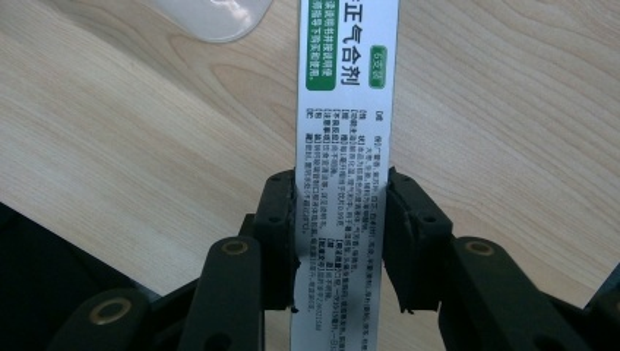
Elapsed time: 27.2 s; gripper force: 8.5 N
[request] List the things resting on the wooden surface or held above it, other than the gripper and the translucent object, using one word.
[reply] Box
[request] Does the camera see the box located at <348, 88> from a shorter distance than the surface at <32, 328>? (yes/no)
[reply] yes
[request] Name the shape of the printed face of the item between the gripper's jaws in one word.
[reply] Rectangle
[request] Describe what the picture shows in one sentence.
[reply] A black two-jawed gripper holds a white box with green labels and Chinese text above a light wood-grain surface, with part of a pale translucent object at the top edge.
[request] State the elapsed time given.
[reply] 27.2 s
